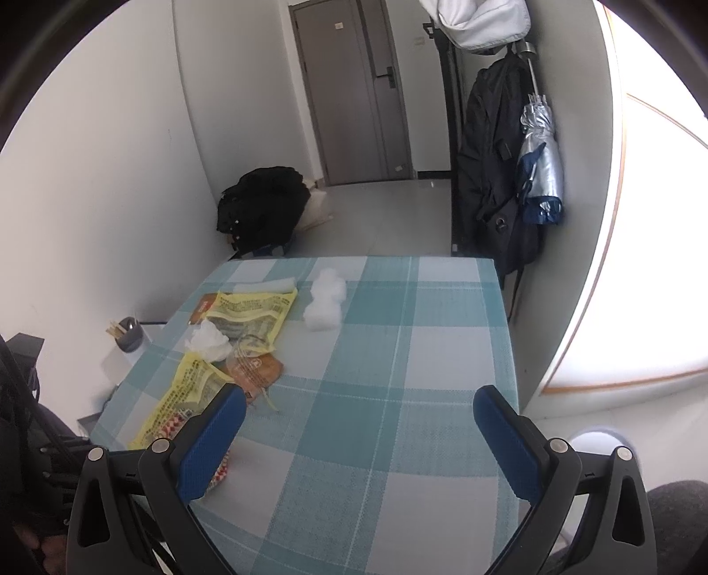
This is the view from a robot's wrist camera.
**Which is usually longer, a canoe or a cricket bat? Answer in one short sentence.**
A canoe is usually longer than a cricket bat.

**distance from camera to the point seen at [491, 177]? Roughly is fine. Say it as you would aloud.**
Forty centimetres.

**When you look at this picture and think about how far things are from the camera, which would you say is nearer, the grey door seen at [354, 97] or the silver umbrella seen at [540, 164]?**
The silver umbrella.

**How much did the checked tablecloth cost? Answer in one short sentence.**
The photo can't tell us what the tablecloth cost.

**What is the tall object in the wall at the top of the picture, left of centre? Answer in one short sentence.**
It is a closed door.

**Estimate the distance that separates the grey door seen at [354, 97] and the black bag seen at [261, 208]. Roughly is fine. Say it as you would aloud.**
One hundred sixty-six centimetres.

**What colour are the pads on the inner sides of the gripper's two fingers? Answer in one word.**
Blue

